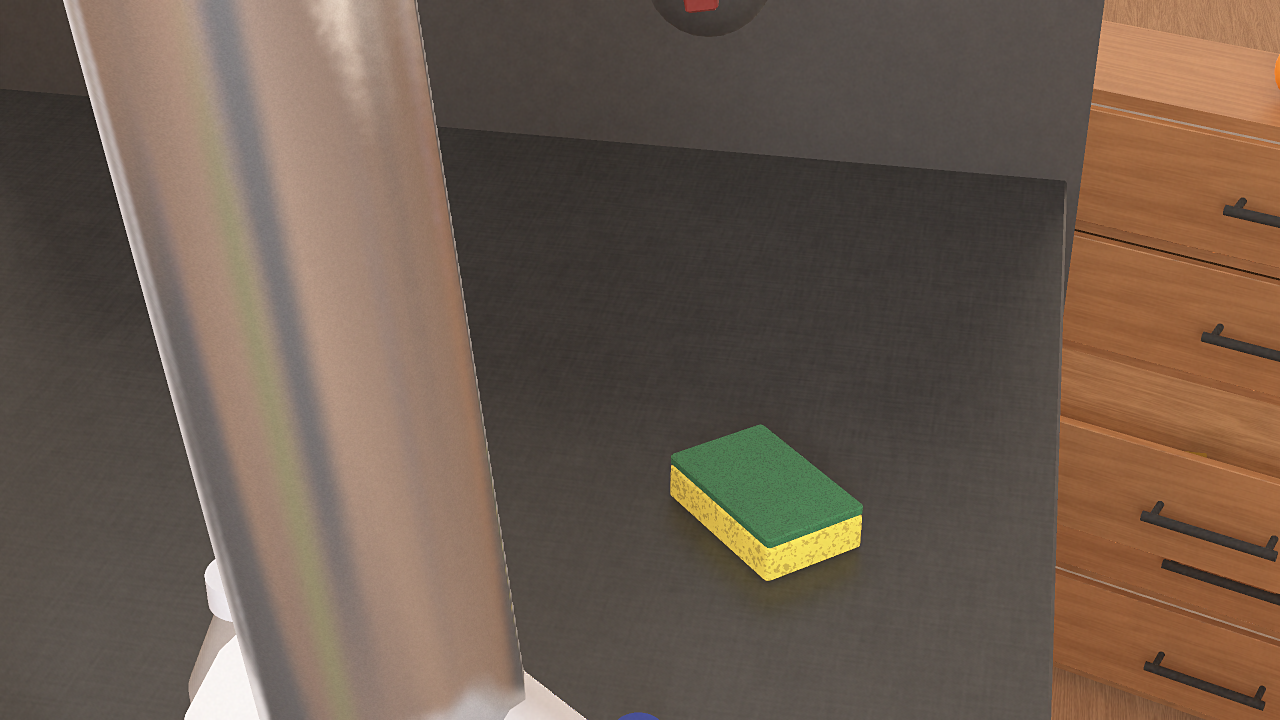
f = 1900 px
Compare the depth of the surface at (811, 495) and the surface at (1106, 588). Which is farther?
The surface at (1106, 588).

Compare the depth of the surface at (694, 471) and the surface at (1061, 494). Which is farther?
The surface at (1061, 494).

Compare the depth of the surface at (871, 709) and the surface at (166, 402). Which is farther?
The surface at (166, 402).

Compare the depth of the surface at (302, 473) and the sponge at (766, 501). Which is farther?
The sponge at (766, 501).

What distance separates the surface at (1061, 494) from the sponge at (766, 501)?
107.9 cm.

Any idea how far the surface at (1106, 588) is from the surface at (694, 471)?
129.9 cm.

